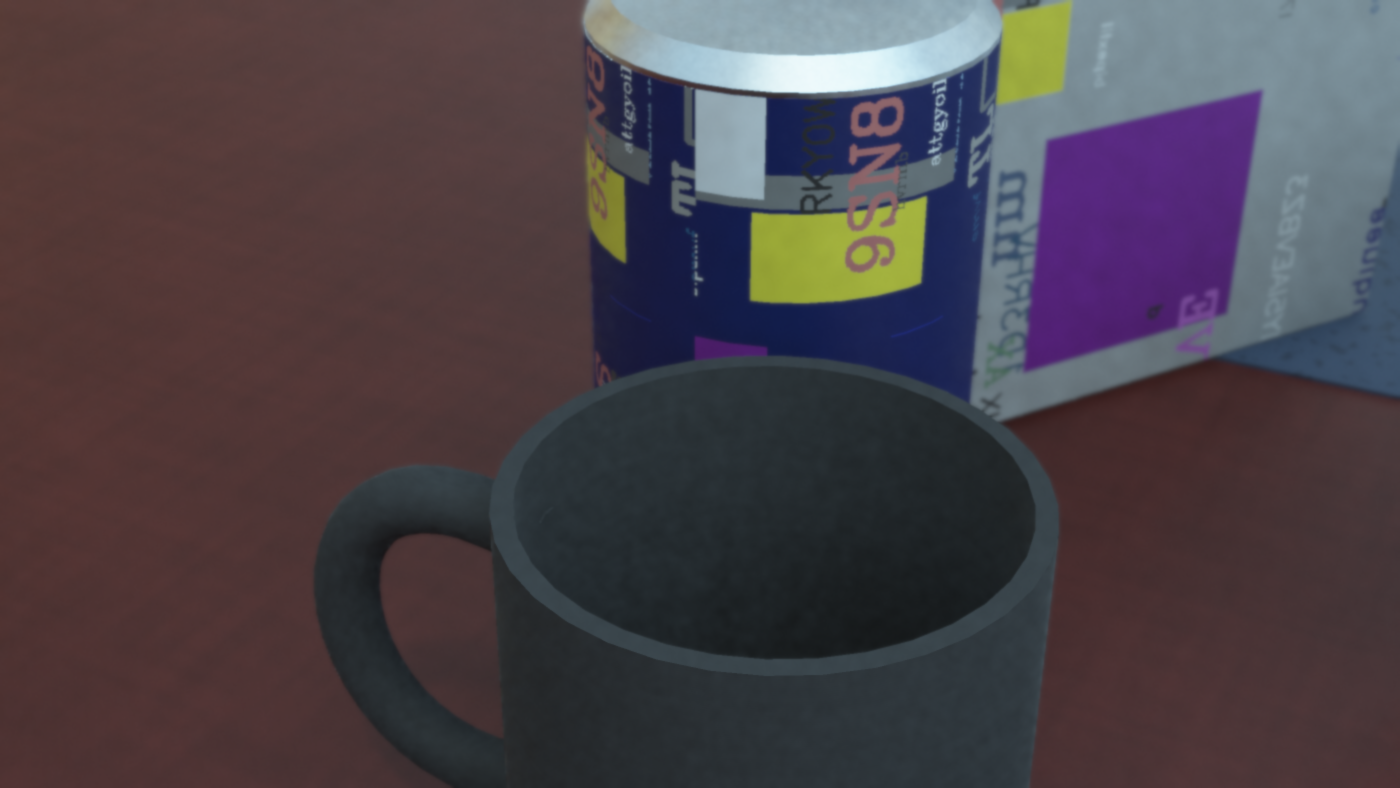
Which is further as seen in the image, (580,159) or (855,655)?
(580,159)

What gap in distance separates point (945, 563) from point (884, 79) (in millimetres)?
71

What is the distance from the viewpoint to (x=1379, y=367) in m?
0.446

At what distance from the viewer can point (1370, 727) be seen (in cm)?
34.0

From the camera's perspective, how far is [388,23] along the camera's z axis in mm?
641

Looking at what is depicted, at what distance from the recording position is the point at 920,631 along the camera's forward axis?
0.295 meters

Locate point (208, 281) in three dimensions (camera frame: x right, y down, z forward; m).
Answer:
(-0.122, -0.028, 0.483)

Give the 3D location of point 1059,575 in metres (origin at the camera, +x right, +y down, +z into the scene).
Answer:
(0.070, 0.035, 0.378)

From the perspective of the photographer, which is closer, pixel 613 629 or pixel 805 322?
pixel 613 629

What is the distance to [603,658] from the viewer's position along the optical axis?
0.750ft

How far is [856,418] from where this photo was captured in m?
0.284

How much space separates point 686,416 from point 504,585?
51 millimetres

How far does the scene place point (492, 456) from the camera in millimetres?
414

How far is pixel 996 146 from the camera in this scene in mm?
387

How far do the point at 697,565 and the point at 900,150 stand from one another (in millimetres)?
70

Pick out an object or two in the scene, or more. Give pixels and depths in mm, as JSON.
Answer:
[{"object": "mug", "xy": [726, 564], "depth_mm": 300}]

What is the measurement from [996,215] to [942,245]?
0.317 feet

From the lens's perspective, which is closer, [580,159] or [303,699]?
[303,699]
